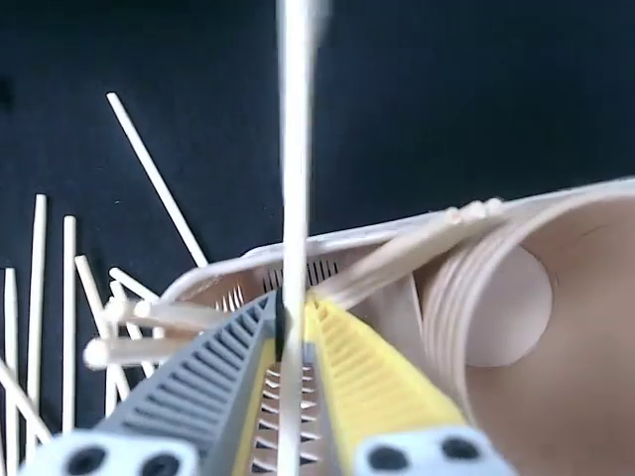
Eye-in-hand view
- Next: point 210,431 or point 547,94, which is closer to the camera?
- point 210,431
- Range to point 519,132?
- 11.1 inches
- Need depth of point 89,307 from the camera.
- 10.9 inches
- Work out how far point 130,71 is from the camera's viewpoint.
- 10.7 inches
- camera to point 62,186 distance pls
- 10.7 inches
- what is distance of point 387,83 to the camera
- 11.0 inches
- Measure point 547,94 to point 130,71, straight line.
- 10.1 inches
- How much is the distance from point 519,132 to point 210,431?
- 10.6 inches
